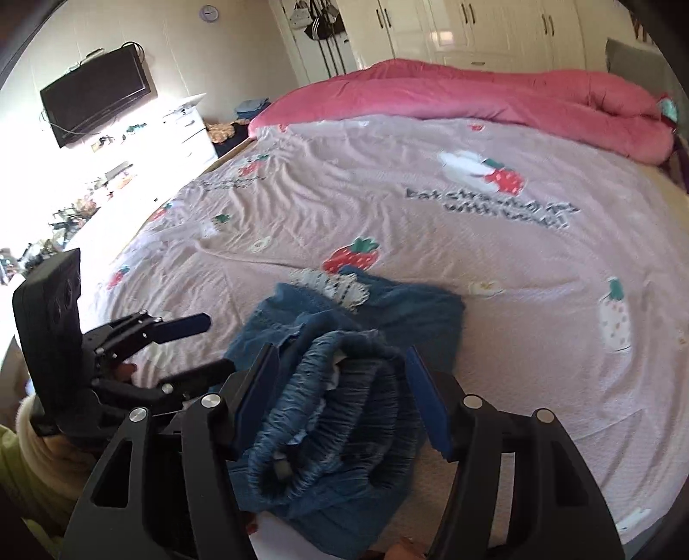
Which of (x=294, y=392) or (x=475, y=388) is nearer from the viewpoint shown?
(x=294, y=392)

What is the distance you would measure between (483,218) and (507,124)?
0.42 metres

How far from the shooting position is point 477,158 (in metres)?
0.37

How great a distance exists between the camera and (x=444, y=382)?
0.09m

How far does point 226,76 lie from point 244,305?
2611 mm

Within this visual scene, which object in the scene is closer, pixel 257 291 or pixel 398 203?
pixel 257 291

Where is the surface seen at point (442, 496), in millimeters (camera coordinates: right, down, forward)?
(67, 142, 125)

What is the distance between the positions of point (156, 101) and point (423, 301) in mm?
2201

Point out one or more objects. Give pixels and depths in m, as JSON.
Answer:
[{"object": "gathered waistband", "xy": [345, 396], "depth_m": 0.132}]

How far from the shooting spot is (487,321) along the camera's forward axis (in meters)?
0.20

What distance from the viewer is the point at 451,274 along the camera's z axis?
243mm

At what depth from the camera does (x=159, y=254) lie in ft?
1.45

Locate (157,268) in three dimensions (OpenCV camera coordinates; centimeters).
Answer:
(-34.3, -2.9, 40.4)

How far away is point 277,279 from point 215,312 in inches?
3.42

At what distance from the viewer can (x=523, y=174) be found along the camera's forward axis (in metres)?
0.32

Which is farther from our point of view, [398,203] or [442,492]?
[398,203]

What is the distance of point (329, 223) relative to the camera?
0.36 metres

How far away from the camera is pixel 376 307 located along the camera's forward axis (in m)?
0.21
